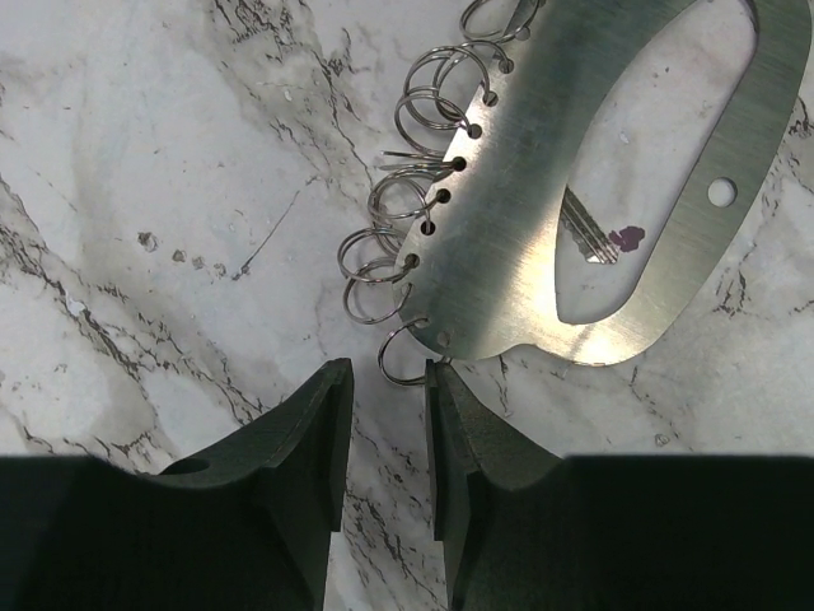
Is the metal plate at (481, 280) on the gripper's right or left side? Compared with the jaws, the metal plate at (481, 280) is off to the right.
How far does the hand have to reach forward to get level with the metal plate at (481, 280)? The fingertips would draw even with the metal plate at (481, 280) after a forward move of 21 millimetres.
